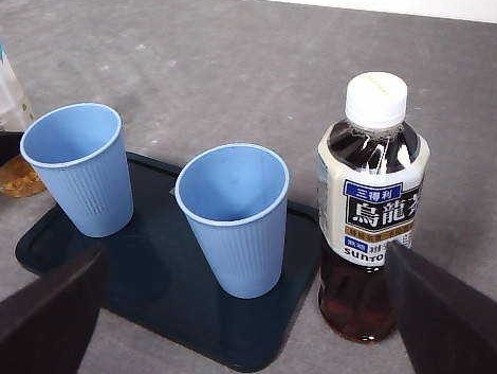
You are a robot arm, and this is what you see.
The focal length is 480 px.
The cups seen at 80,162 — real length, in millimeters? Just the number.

124

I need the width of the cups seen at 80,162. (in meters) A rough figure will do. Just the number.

0.08

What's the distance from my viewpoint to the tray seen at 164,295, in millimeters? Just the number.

398

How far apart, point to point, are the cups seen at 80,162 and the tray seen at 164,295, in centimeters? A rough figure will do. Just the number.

13

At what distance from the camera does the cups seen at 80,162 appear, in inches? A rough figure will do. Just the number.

15

